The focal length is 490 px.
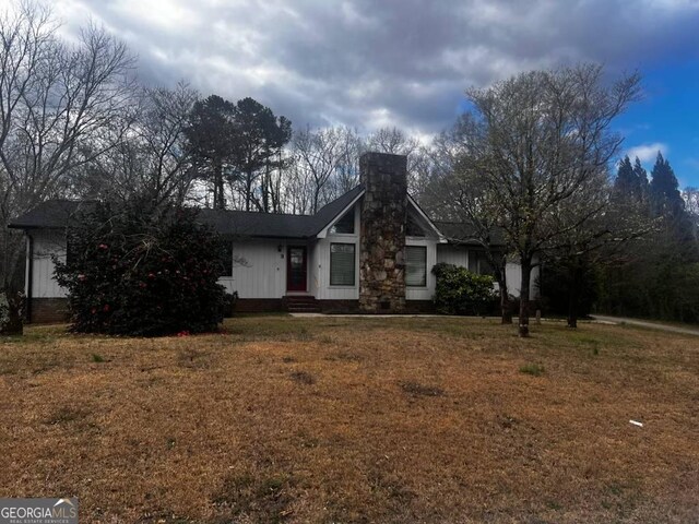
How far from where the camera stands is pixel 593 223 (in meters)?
12.8

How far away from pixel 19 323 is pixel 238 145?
17332mm

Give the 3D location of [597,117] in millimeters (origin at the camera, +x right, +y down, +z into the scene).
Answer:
(5803, -3380, 11523)

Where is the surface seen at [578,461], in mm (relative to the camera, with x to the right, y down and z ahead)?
(1922, 1674, 4145)

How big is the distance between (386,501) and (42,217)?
1595 cm

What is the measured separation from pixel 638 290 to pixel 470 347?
19984mm

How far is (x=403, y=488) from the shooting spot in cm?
353

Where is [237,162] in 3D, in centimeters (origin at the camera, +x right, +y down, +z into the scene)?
(-575, -513, 2533)

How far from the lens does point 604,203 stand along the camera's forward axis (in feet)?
39.0

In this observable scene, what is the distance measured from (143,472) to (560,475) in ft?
10.4

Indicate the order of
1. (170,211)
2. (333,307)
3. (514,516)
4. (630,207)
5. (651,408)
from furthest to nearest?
(333,307) > (630,207) > (170,211) > (651,408) > (514,516)

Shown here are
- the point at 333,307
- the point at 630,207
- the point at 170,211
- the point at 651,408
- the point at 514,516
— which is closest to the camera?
the point at 514,516

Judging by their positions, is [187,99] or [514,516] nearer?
[514,516]

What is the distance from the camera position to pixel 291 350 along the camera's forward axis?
7.67 meters

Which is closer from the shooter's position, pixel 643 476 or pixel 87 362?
pixel 643 476

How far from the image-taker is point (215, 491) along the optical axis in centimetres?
333

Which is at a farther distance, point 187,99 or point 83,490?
point 187,99

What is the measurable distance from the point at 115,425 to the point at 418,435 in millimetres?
2685

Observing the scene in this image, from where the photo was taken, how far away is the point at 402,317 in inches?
637

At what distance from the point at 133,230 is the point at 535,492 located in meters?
9.71

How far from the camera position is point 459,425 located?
15.6 ft

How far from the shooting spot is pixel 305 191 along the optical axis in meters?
34.2

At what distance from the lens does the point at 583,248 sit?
40.8 feet
